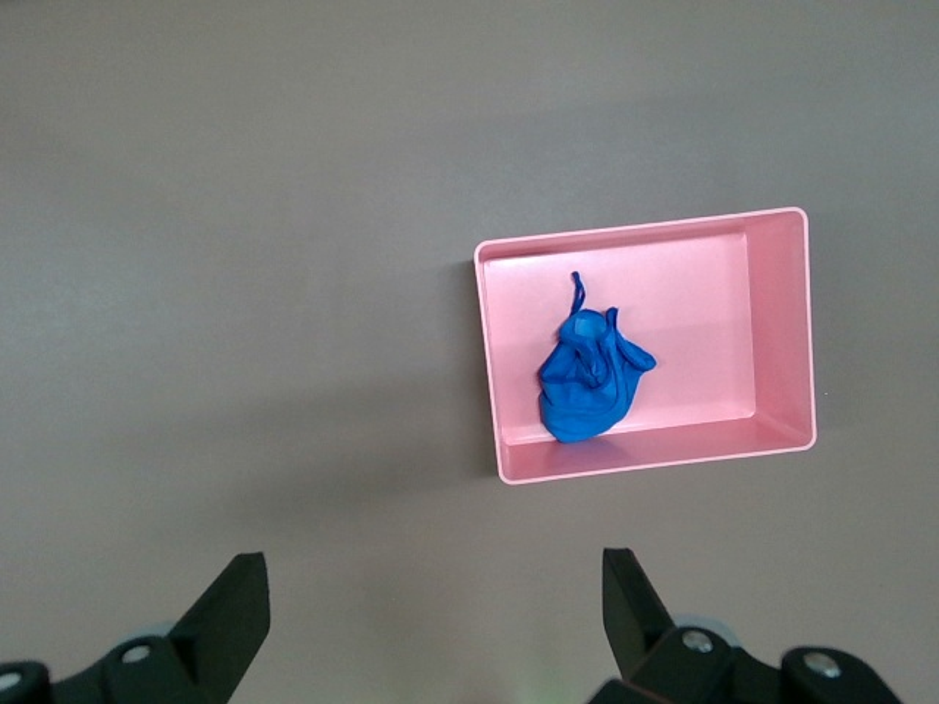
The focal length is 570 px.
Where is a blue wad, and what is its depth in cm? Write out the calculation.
Location: (587, 382)
Edge pixels: (571, 442), (617, 311)
Size in the image = √((617 − 571)² + (442 − 311)²) = 139 px
Actual size ≈ 15.5 cm
Distance from the camera = focal length × actual size ÷ size in the image = 570 × 15.5 ÷ 139 = 63.6 cm
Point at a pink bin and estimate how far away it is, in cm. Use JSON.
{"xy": [778, 336], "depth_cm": 59.6}
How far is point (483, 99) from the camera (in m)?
0.614
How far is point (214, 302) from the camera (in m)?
0.640
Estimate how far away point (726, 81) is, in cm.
61.3
